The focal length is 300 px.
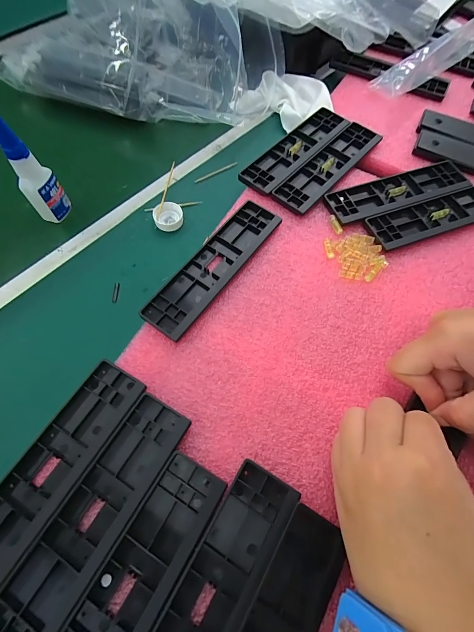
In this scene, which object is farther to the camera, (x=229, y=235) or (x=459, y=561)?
(x=229, y=235)

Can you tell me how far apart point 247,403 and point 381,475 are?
0.101m

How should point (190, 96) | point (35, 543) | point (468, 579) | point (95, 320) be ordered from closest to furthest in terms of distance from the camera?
point (468, 579) → point (35, 543) → point (95, 320) → point (190, 96)

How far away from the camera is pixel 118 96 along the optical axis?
391 mm

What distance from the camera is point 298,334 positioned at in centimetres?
25.5

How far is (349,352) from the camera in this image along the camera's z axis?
249 mm

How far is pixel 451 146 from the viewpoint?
1.153 feet

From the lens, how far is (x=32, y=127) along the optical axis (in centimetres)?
47.7

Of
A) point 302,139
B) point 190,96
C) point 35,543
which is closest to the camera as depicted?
point 35,543

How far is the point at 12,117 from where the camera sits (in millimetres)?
469

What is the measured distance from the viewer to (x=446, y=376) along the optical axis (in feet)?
0.709

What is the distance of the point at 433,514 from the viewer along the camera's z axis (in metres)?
0.137

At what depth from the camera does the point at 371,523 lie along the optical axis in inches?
6.04

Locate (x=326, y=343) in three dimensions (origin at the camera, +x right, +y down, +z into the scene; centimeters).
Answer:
(7.5, 2.3, 25.2)

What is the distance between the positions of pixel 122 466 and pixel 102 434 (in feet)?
0.086

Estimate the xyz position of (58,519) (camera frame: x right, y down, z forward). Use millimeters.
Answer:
(-113, 129, 191)

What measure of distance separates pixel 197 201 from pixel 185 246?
0.200ft

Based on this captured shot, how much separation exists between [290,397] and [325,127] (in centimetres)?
32.2

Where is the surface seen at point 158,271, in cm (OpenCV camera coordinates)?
(-7.9, -4.4, 30.3)

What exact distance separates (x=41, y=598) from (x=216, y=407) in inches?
5.84

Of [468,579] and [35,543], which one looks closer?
[468,579]

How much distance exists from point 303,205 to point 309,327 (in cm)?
13.5

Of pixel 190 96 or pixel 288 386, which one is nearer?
pixel 288 386
